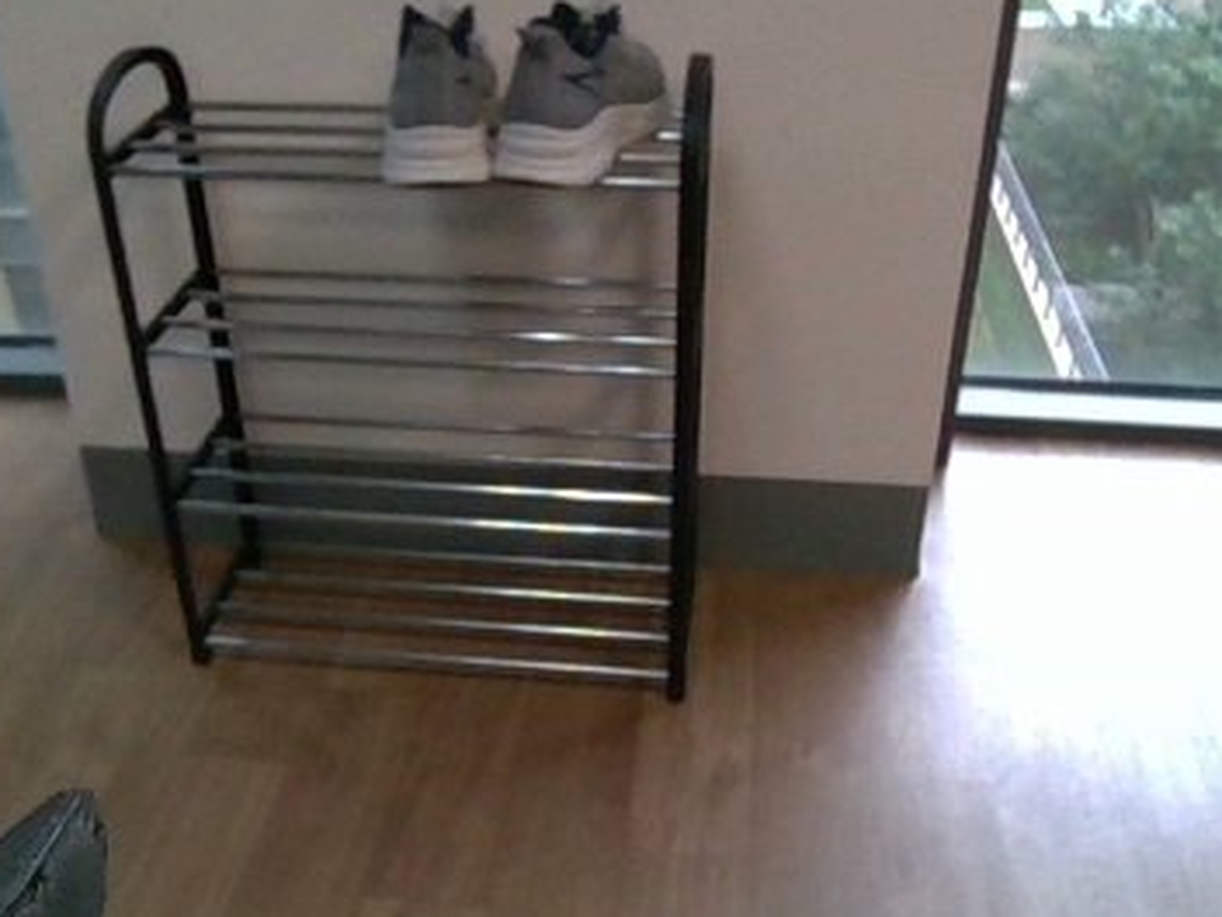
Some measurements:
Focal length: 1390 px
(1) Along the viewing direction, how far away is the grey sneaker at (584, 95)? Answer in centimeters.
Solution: around 102.2 centimeters
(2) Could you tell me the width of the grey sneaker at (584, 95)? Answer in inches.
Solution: around 5.0 inches
